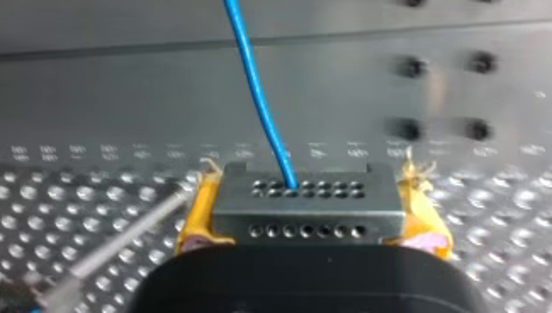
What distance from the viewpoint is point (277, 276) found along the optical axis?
0.08 metres

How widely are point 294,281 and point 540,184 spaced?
7.76 inches

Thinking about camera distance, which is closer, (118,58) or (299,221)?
(299,221)

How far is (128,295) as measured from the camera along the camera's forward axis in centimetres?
32.2

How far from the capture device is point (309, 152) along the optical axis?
263 mm

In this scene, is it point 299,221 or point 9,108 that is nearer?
point 299,221

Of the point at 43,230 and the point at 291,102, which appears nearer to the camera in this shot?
the point at 291,102

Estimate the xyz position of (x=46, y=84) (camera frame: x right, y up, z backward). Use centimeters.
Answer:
(-13.0, 4.1, -29.8)

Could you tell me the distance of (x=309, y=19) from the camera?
0.24m

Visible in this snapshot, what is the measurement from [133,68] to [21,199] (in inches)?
4.69

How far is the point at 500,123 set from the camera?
0.23 metres

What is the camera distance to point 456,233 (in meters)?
0.25

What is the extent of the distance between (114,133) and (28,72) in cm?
6.1

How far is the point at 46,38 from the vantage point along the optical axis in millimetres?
289

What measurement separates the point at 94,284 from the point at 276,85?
177mm

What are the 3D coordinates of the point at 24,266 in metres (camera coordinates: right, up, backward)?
(-0.163, -0.071, -0.341)

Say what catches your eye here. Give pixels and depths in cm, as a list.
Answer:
- smooth metal plate [116, 62]: 28.2 cm

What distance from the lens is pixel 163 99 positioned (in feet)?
0.92
